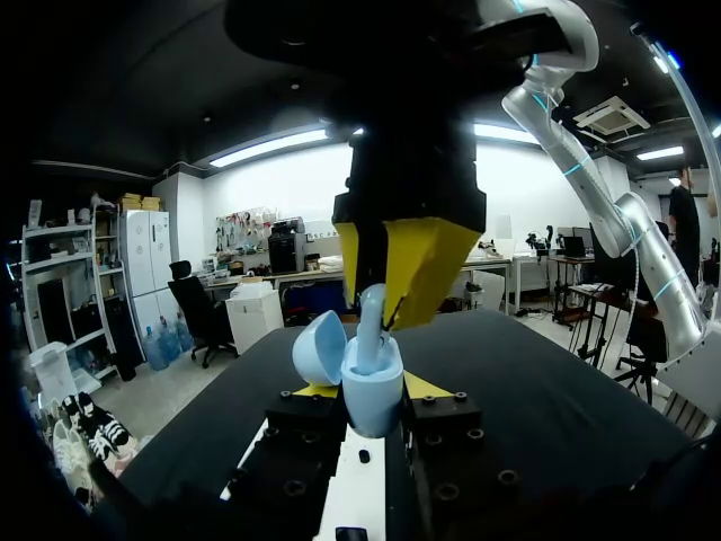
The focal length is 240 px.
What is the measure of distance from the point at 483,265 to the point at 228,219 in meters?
3.548

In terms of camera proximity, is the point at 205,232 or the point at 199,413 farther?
the point at 205,232

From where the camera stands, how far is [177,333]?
2081 millimetres

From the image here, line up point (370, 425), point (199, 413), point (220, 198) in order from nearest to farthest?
point (370, 425)
point (199, 413)
point (220, 198)

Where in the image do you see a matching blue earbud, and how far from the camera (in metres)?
(368,329), 0.094 metres

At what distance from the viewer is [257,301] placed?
76.69 inches

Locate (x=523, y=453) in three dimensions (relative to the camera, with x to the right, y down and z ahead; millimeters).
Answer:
(156, 180, 168)

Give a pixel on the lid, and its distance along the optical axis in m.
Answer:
(318, 348), 0.093 m

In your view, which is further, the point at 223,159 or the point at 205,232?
the point at 205,232

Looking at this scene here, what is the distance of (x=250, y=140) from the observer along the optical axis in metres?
2.425

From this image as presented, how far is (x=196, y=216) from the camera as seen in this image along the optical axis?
2.895 meters

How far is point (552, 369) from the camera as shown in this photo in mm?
304

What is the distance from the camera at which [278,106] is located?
7.513 ft

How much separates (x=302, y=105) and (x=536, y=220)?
3640 mm

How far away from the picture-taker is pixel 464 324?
585 mm

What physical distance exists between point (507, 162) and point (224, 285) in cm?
427.6

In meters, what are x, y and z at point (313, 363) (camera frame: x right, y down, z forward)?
(-0.026, 0.032, 0.091)

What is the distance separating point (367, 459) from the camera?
0.635 feet

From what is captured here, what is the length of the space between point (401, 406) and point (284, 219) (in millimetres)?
3329
